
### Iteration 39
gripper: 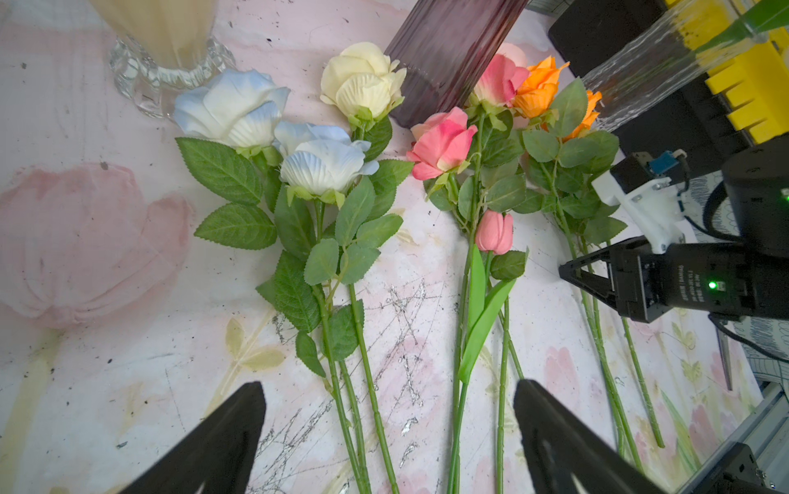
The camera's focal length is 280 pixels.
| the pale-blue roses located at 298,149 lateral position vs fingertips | 6.5cm to the left. |
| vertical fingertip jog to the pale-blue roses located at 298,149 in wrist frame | 5.3cm up. |

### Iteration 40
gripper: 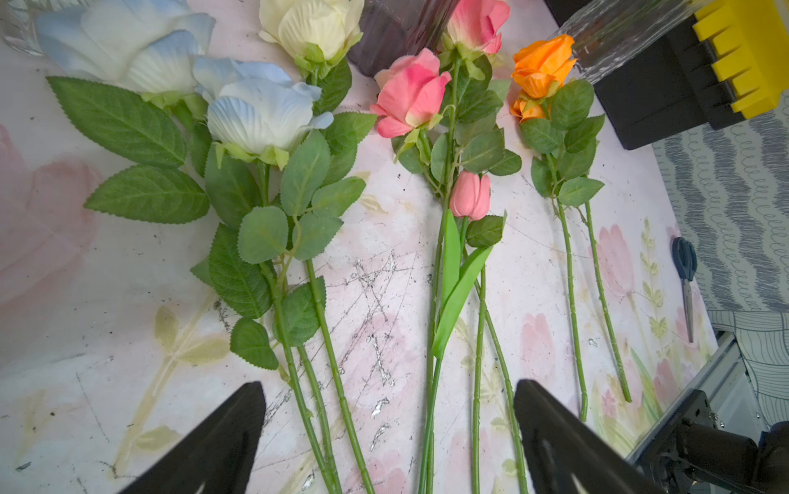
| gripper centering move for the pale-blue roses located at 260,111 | 7.4cm to the left, then 7.8cm up. |
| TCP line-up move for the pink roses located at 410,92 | 1.7cm to the right, then 8.7cm up. |
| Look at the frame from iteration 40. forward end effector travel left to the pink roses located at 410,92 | 20.0cm. |
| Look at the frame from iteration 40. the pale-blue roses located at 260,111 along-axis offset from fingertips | 11.0cm. |
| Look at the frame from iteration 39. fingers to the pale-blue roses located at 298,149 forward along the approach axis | 14.3cm. |
